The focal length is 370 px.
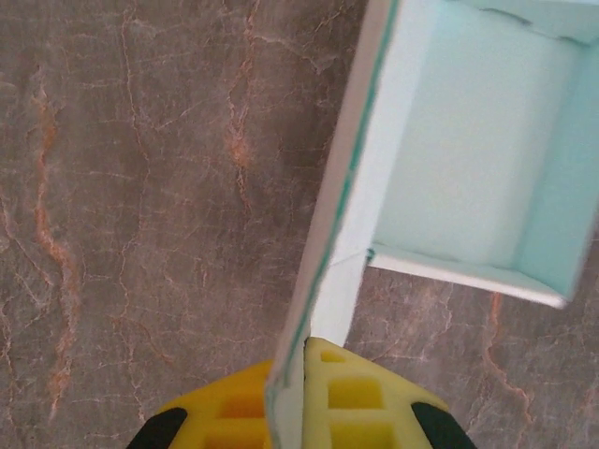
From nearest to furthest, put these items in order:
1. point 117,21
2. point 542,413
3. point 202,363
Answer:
point 117,21 < point 202,363 < point 542,413

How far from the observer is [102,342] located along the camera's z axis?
0.677 feet

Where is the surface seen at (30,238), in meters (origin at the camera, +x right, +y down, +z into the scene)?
(-0.142, 0.007, 0.196)

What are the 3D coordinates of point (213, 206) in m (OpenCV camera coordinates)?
(-0.045, -0.011, 0.203)

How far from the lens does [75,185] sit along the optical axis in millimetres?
195

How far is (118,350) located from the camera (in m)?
0.208

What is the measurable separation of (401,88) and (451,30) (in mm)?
43

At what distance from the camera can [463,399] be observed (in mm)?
232

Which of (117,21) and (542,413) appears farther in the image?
(542,413)

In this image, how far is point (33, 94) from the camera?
188mm

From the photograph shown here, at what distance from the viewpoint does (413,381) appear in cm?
22.7

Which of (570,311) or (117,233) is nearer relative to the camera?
(117,233)

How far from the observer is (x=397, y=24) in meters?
0.199

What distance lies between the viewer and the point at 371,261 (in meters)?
0.208

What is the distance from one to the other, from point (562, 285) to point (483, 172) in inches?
3.30

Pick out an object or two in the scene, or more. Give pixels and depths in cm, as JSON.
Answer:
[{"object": "paper box", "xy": [469, 169], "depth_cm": 21.2}, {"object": "stone-patterned table", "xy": [139, 187], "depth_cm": 19.8}]

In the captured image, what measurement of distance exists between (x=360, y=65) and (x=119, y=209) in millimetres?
153

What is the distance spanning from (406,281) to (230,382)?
0.539ft
